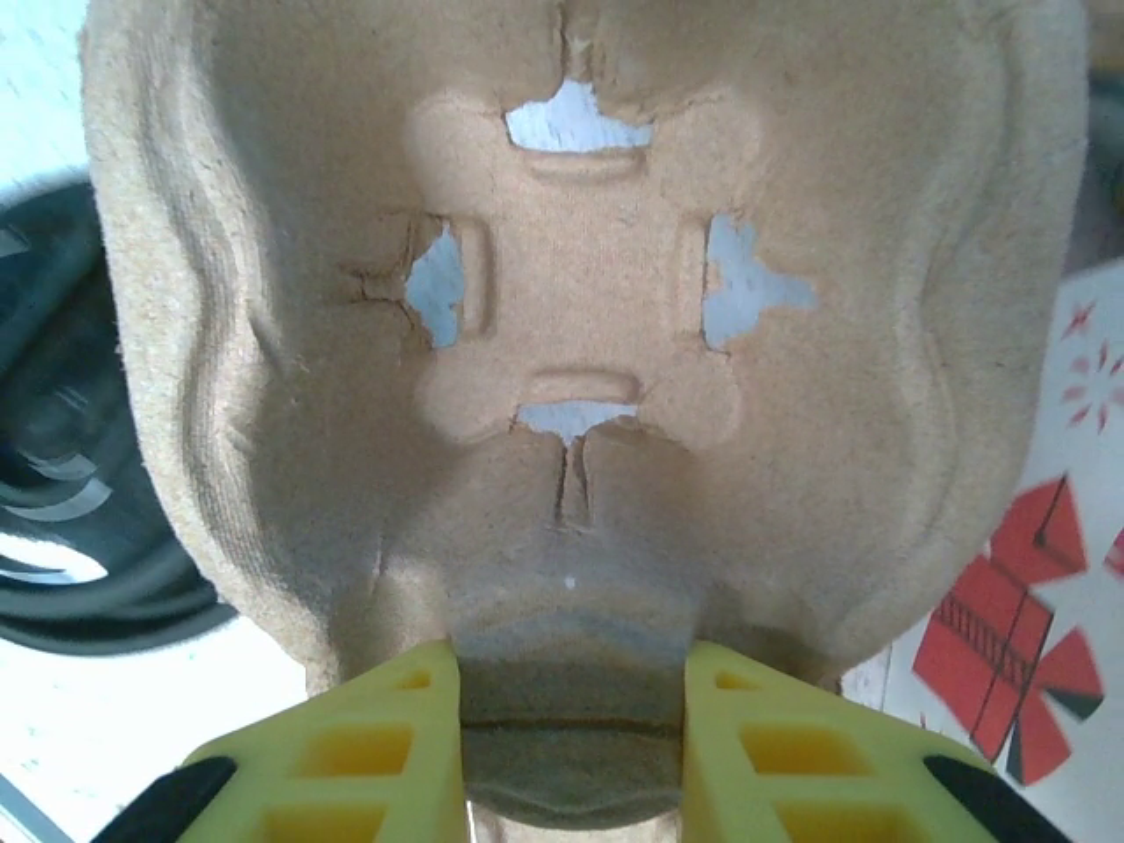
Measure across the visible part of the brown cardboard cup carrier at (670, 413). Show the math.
True size ≈ 10.4 cm
Edges: (136, 413), (1031, 413)
Size in pixels = 1031 − 136 = 895 px
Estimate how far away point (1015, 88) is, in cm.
7.2
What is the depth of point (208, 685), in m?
0.227
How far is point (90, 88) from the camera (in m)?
0.071
